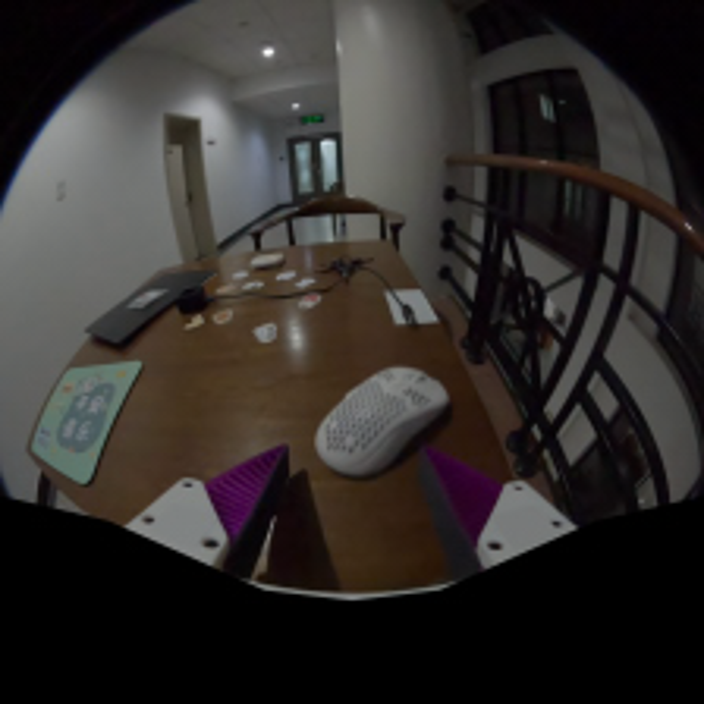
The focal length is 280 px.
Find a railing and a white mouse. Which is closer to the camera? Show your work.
Railing: at (535, 444), depth ~ 70.8 cm
White mouse: at (375, 422), depth ~ 19.4 cm
Compare the depths: 19.4 < 70.8
Closer to the camera: white mouse
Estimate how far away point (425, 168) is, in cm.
117.1
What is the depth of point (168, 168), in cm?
211.7
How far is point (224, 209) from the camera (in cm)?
354.5
